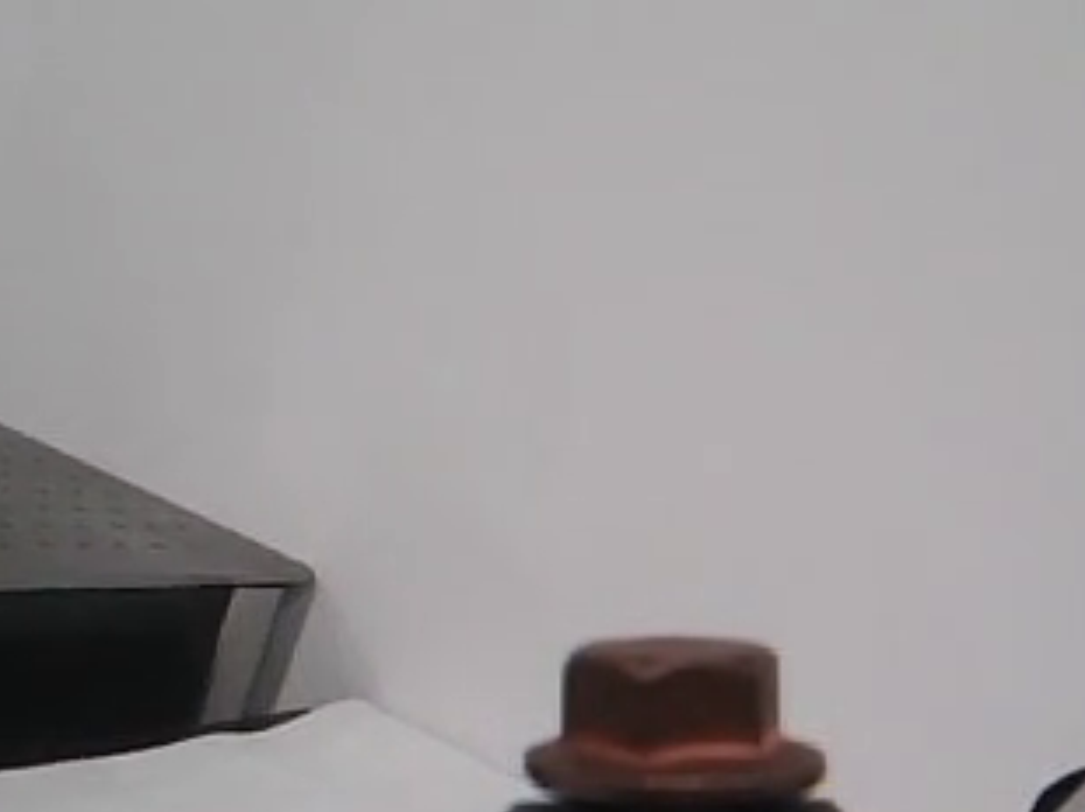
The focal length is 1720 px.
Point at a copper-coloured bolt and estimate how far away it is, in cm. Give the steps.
Position in the image: (666, 719)
Edge pixels: (675, 638), (675, 799)
Size in the image = 799 - 638 = 161 px
Real size ≈ 1.1 cm
Depth = focal length × real size / size in the image = 1720 × 1.1 / 161 = 11.8 cm
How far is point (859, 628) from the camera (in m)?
0.78
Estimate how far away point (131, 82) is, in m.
0.95
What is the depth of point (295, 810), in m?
0.72
